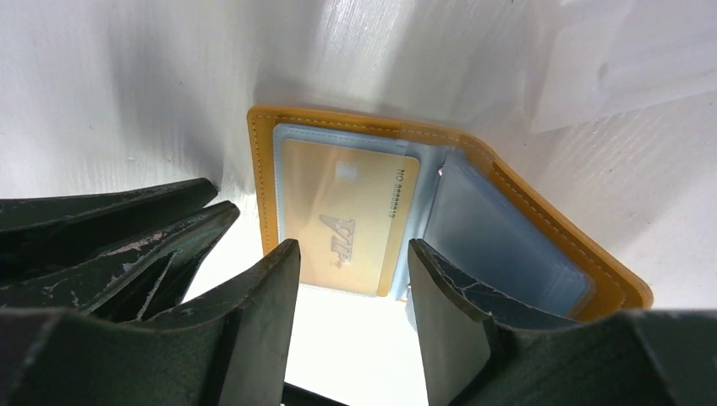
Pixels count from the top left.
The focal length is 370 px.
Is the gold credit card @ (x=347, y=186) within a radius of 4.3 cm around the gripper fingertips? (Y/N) Y
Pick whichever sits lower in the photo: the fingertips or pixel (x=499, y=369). pixel (x=499, y=369)
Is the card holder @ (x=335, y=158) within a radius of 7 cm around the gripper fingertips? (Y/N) Y
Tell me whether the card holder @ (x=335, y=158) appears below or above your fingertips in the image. above
